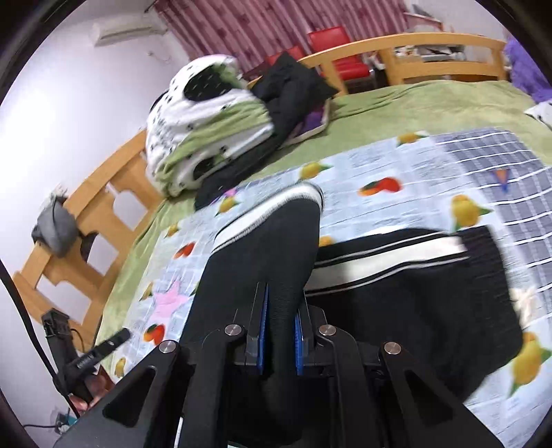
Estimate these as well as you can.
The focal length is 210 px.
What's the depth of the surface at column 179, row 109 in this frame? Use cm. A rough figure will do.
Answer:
55 centimeters.
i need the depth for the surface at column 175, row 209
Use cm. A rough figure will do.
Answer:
81 centimeters.
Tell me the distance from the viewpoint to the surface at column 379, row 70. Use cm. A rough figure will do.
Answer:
114 centimeters.
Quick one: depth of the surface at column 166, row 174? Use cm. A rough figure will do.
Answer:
71 centimeters.
